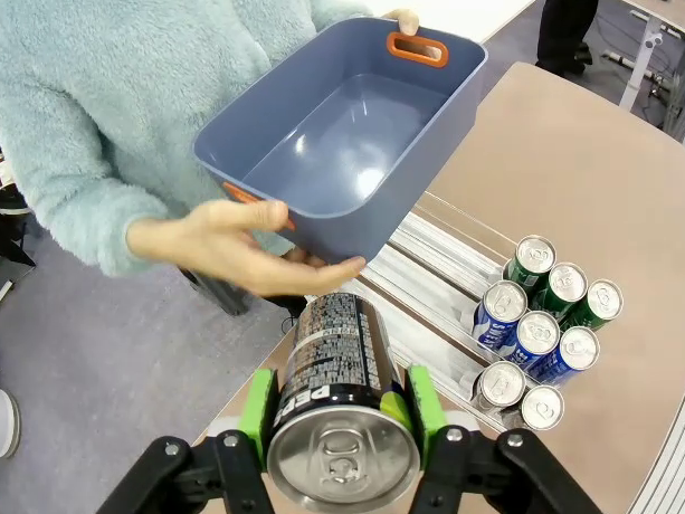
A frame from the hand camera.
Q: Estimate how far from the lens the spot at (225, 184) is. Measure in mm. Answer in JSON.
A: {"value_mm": 376}
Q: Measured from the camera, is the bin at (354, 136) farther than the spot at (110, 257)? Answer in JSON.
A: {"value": true}
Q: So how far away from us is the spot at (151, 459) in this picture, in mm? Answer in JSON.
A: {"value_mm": 89}
